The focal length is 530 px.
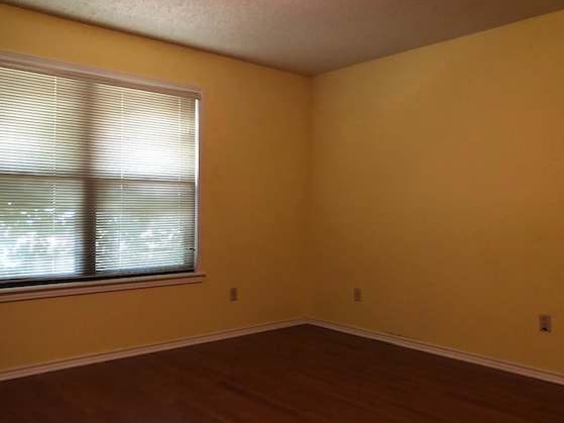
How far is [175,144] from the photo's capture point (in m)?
4.24

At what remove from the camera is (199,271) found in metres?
4.37

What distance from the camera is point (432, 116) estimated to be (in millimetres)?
4135

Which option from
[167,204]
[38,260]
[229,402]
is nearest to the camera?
[229,402]

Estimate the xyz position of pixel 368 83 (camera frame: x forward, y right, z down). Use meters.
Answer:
(4.63, 0.76, -1.13)

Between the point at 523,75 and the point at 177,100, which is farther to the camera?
the point at 177,100

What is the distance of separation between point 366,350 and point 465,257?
1.06 metres

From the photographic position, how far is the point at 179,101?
4.26m

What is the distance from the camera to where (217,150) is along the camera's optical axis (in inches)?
176

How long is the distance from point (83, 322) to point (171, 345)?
0.74 meters

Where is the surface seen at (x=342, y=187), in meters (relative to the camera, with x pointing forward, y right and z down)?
(4.87, 0.56, -0.22)

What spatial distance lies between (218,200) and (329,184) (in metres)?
1.12

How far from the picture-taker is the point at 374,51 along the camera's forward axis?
14.3 ft

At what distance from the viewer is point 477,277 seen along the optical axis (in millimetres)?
3833

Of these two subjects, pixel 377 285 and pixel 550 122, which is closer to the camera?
pixel 550 122

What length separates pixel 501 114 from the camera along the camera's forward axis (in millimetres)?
3702

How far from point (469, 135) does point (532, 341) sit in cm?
151

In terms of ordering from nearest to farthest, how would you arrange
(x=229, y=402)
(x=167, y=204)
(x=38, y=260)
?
(x=229, y=402)
(x=38, y=260)
(x=167, y=204)

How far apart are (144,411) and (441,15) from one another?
307 cm

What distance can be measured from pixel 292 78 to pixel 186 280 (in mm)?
2156

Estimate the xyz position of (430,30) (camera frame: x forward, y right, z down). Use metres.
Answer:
(3.80, 1.07, -1.31)

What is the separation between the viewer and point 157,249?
417cm

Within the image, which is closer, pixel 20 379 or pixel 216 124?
pixel 20 379
